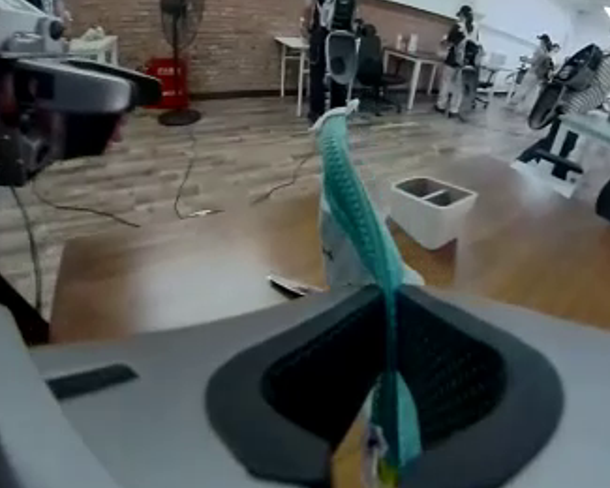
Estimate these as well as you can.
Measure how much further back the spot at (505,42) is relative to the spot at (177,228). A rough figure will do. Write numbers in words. Two hundred eighty centimetres.
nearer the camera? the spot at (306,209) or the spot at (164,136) The spot at (306,209).
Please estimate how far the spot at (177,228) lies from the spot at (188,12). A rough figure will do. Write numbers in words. Two hundred fifty-eight centimetres.
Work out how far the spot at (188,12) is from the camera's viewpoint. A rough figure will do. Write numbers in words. One hundred ninety-six centimetres.
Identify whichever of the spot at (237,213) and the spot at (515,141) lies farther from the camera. The spot at (515,141).
